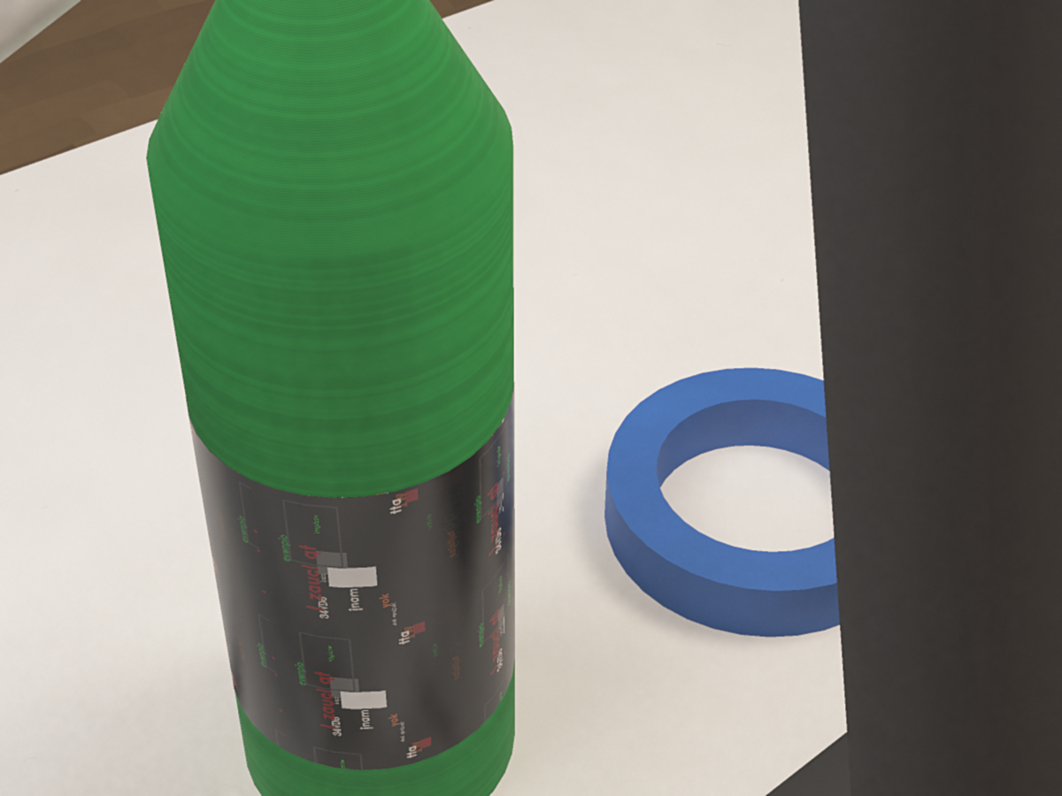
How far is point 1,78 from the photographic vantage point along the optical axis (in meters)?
2.454

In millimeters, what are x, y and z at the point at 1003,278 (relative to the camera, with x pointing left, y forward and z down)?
(-54, 215, -14)

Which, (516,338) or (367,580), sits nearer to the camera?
(367,580)

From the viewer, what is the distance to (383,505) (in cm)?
47.3

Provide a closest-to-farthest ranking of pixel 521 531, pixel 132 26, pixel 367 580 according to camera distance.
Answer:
pixel 367 580, pixel 521 531, pixel 132 26

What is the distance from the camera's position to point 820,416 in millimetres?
683

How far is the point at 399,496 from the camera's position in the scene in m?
0.472

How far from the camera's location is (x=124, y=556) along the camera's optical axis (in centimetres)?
66.2

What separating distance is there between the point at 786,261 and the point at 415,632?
333 millimetres

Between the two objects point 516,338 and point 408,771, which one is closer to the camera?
point 408,771

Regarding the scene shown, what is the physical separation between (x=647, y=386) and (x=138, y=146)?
0.276 m

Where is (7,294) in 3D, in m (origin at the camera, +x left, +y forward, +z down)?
(0.216, 0.768, -0.043)

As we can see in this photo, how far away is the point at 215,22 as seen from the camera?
1.367ft

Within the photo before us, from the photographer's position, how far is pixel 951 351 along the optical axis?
0.223 meters

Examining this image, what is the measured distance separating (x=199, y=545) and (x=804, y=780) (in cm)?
23.1

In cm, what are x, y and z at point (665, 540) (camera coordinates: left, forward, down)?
(-4.6, 63.6, 4.9)

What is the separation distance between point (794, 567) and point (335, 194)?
27.2 cm

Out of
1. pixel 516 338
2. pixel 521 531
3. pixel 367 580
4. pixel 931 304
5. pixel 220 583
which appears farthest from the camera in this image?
pixel 516 338

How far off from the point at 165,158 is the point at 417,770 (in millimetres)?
212

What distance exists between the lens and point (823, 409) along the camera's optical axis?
0.685m

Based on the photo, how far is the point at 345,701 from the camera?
20.68 inches

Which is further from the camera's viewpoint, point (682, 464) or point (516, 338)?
point (516, 338)

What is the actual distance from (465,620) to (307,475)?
7.9 cm
